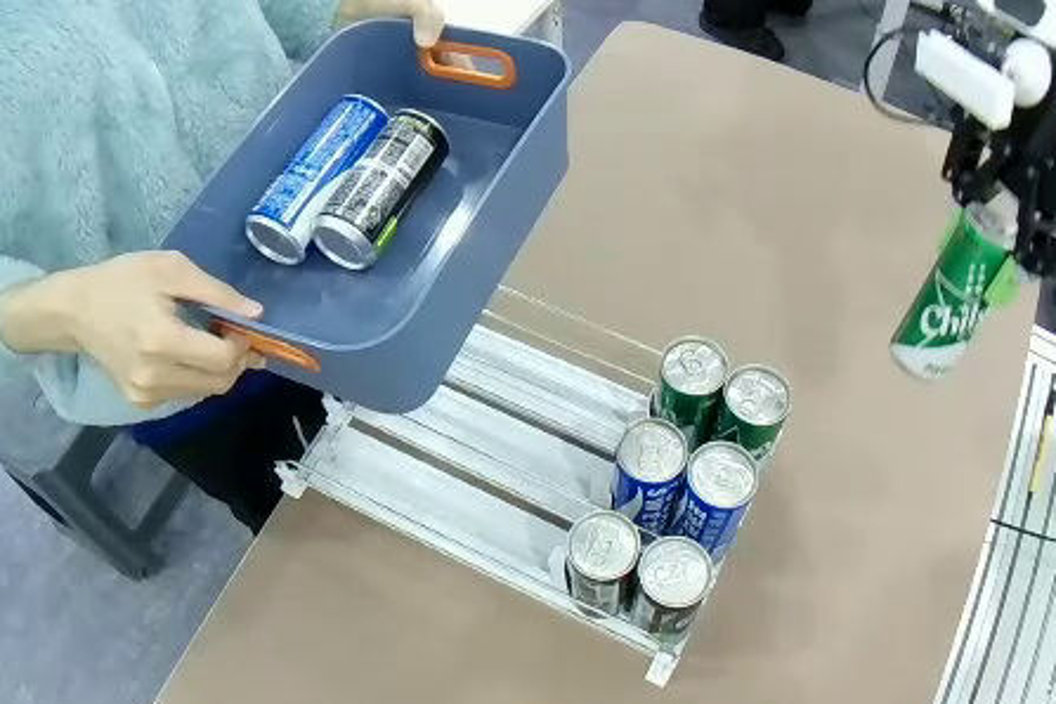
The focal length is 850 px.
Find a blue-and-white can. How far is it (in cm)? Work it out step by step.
Location: (724, 471)
Opposite edges: (686, 485), (744, 511)
Apparent size = √((744 − 686)² + (511 − 485)²) = 64 px
Physical size ≈ 4.5 cm
Depth = focal length × physical size / apparent size = 850 × 4.5 / 64 = 59.8 cm
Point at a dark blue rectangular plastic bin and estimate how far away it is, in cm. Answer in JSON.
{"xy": [386, 353], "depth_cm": 49.4}
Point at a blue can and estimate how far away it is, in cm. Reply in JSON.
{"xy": [282, 223], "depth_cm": 54.2}
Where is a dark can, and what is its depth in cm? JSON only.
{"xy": [360, 218], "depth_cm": 54.2}
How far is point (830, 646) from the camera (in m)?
0.671
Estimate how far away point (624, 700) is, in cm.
66.7
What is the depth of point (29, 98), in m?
0.477
